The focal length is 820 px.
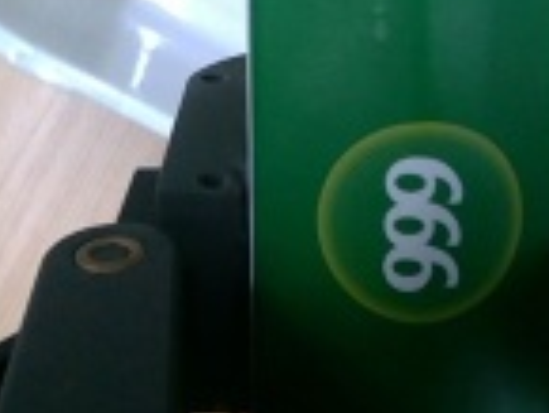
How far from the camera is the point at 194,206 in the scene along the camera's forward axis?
3.26 inches

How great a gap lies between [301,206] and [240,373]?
2.2 centimetres

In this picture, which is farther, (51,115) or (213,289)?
(51,115)

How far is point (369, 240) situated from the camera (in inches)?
2.99

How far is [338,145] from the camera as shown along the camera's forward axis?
0.074m

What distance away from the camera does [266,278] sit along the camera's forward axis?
78mm

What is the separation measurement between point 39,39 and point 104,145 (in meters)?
0.131

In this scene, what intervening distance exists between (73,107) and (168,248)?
11.23 inches

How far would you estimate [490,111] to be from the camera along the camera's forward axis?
7.2 centimetres

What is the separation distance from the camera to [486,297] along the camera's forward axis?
3.02 inches

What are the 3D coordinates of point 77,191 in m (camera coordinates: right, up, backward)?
(-0.086, 0.007, -0.361)

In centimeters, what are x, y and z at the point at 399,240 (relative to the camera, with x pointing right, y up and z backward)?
(1.1, -0.3, -7.6)

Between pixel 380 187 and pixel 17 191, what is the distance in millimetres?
313

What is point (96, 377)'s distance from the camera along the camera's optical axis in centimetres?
6.3

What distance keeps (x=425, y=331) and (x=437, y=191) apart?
0.045 feet

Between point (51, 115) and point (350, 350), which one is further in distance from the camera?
point (51, 115)

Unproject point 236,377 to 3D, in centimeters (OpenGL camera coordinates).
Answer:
(-0.4, -1.7, -8.8)

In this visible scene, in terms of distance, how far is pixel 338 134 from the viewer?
2.89 inches

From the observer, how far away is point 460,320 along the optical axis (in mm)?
78
